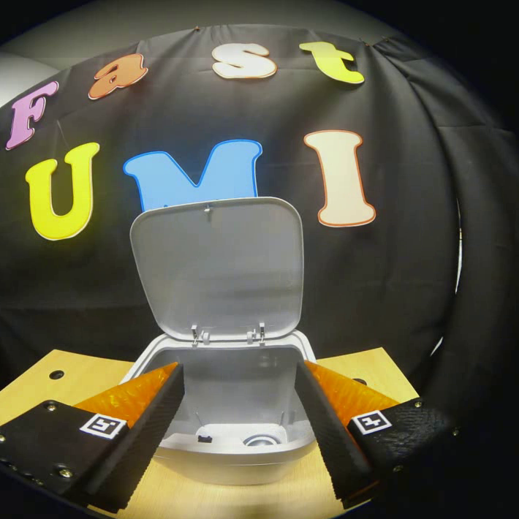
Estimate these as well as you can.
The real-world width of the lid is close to 20 cm.
